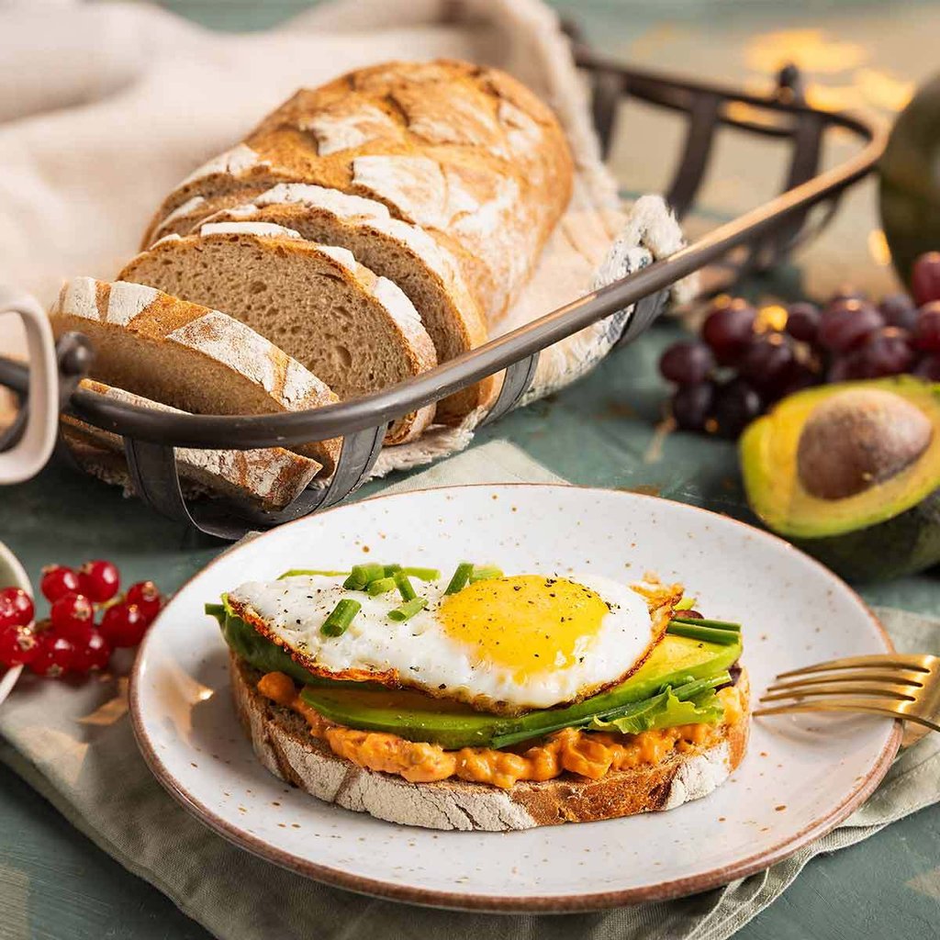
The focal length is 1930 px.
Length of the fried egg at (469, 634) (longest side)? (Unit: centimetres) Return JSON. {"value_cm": 11.0}
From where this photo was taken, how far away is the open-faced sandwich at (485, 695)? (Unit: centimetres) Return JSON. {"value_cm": 49.2}
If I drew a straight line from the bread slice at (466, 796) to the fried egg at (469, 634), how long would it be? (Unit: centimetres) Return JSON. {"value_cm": 4.1}
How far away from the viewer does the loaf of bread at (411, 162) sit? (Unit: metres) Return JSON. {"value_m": 0.746}
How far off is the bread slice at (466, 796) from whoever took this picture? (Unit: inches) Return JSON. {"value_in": 19.3}
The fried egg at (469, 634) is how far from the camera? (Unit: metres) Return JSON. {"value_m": 0.500}
